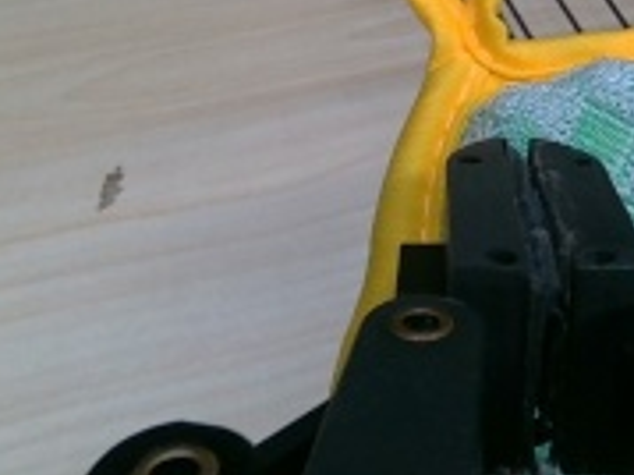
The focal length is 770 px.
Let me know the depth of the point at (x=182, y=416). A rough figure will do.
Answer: Approximately 22 centimetres.
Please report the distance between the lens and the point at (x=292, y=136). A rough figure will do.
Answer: The camera is 26 centimetres from the point at (x=292, y=136).
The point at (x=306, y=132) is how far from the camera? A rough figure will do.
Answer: About 27 centimetres.
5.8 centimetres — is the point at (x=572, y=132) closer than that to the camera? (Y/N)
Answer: N
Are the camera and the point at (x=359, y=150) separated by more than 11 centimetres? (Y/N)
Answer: Y
